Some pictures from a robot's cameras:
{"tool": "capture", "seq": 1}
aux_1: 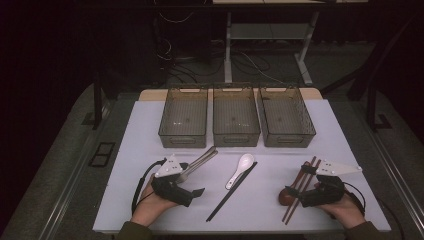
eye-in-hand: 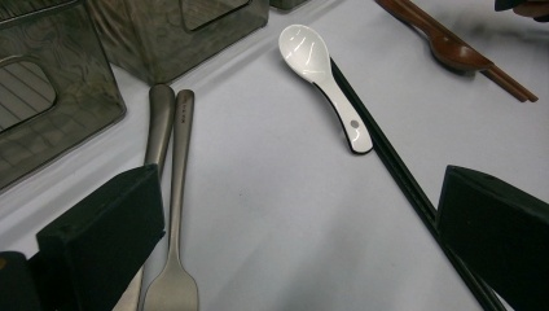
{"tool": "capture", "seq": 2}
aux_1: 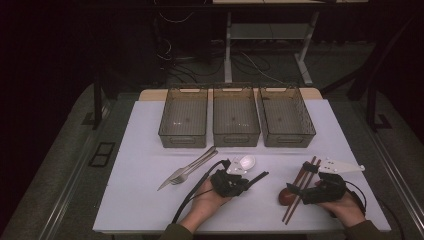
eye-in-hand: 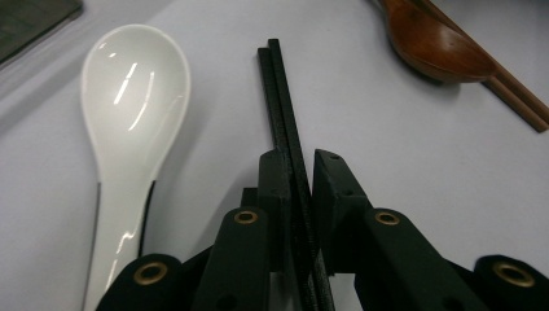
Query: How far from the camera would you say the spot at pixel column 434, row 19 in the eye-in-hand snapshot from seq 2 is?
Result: It's about 15.9 centimeters away.
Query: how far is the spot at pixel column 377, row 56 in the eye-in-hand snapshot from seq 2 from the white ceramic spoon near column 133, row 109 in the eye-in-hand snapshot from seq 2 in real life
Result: 12.9 centimeters
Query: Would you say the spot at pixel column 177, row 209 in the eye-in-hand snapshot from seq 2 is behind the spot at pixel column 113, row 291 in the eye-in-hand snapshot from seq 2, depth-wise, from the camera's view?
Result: yep
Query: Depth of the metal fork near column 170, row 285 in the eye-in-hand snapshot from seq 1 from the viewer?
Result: It's about 12.8 centimeters away.
